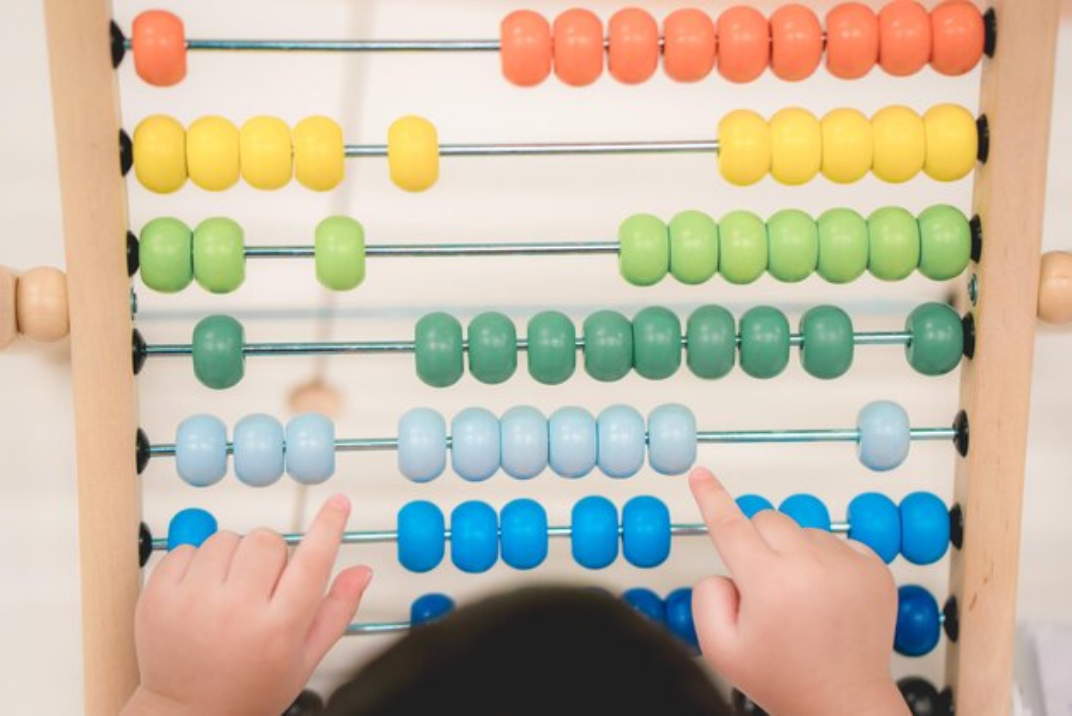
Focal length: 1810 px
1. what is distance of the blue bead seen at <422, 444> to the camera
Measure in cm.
Somewhere near 59.7 centimeters.
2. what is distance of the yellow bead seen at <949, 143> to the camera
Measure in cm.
Somewhere near 58.1 centimeters.
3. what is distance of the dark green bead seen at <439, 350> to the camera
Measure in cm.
Somewhere near 59.1 centimeters.
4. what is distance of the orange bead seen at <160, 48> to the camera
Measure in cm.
Somewhere near 57.1 centimeters.
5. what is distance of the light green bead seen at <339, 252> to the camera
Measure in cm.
Somewhere near 58.1 centimeters.
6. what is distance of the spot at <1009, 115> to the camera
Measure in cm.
Somewhere near 57.6 centimeters.
